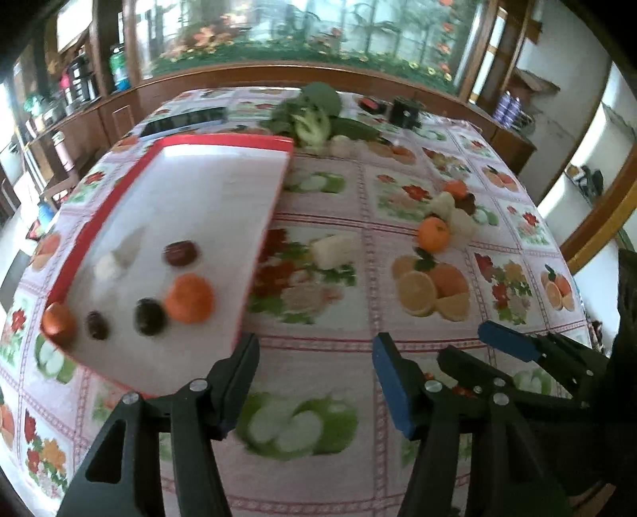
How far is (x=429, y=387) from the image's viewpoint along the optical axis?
0.073m

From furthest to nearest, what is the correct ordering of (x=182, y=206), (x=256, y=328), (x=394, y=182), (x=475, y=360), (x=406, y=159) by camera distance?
(x=406, y=159), (x=394, y=182), (x=182, y=206), (x=256, y=328), (x=475, y=360)

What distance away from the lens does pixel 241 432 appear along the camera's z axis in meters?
0.133

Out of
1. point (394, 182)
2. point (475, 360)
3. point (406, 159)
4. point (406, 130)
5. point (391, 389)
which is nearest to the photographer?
point (391, 389)

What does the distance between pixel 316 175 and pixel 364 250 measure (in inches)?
4.66

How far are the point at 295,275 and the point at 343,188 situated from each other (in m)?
0.130

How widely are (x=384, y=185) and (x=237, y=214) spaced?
18.2 cm

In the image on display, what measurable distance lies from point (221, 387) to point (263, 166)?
267 millimetres

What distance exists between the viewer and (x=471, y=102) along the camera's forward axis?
1.000 meters

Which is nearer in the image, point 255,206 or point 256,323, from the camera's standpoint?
point 256,323

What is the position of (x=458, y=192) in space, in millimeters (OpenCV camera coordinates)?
(195, -111, 277)

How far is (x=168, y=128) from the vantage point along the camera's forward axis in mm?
320

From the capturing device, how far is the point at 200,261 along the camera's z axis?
196 millimetres

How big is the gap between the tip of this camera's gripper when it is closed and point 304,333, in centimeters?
4.8

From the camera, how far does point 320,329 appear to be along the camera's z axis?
180 millimetres

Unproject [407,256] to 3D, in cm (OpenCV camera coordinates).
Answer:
(9.2, -1.8, 22.8)

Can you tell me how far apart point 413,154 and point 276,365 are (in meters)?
0.376

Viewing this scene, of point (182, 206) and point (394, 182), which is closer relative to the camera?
point (182, 206)

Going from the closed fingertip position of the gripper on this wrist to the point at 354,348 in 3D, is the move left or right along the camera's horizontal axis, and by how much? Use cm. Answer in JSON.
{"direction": "right", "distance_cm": 3.0}

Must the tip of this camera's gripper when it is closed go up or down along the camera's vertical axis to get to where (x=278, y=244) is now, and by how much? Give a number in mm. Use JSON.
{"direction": "up", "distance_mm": 61}

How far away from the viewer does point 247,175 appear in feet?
0.868

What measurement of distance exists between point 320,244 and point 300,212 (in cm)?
6.4

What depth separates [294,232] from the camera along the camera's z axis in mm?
226

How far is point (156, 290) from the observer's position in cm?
17.6

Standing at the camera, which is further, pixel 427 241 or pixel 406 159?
pixel 406 159

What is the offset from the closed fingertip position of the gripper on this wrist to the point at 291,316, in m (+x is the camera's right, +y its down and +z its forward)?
(-0.017, -0.003, 0.052)

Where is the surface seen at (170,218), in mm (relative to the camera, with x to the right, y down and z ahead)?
(-149, -57, 218)
